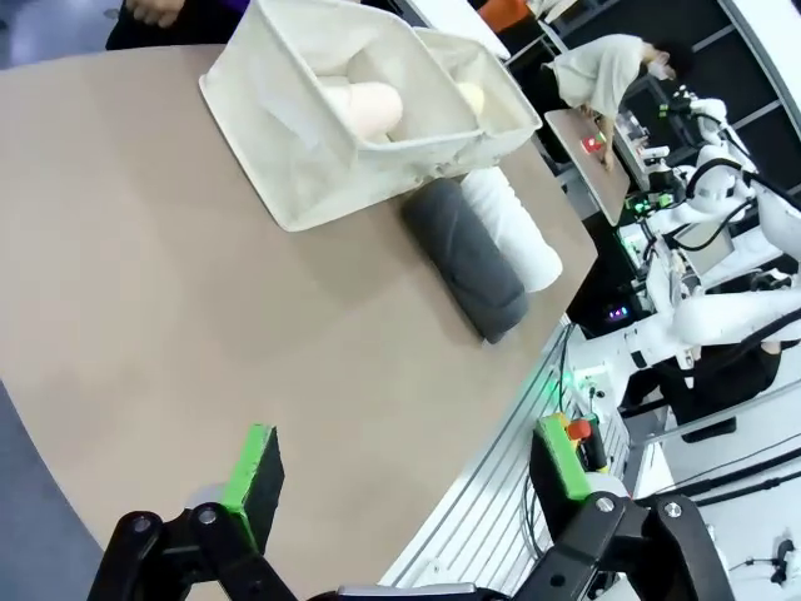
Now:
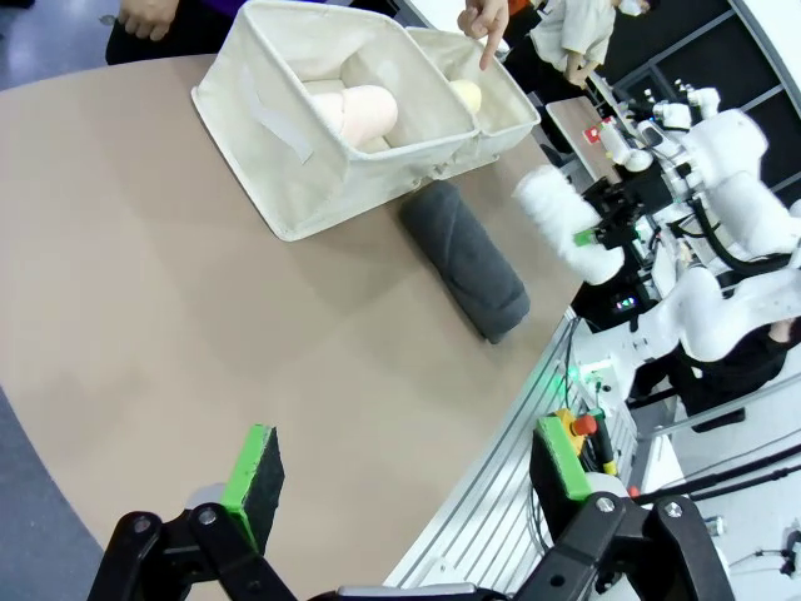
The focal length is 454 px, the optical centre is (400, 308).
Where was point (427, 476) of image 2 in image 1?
[425, 473]
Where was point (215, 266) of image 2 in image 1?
[218, 253]
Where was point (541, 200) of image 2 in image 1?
moved
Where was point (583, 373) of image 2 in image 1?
[577, 379]
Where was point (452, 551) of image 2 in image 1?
[446, 552]
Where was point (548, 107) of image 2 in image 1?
[547, 115]
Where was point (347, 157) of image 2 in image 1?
[355, 147]
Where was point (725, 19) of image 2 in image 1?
[724, 34]
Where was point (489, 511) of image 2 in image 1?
[484, 512]
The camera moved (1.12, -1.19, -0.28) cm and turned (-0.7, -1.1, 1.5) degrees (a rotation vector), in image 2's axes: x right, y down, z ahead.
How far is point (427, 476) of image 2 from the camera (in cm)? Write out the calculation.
Match in image 1: (425, 473)
Lens distortion: too large to triangulate
Depth by eye: about 44.5 cm
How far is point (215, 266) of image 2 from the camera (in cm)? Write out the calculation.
Match in image 1: (218, 253)
Lens distortion: too large to triangulate
Depth by eye: about 38.6 cm
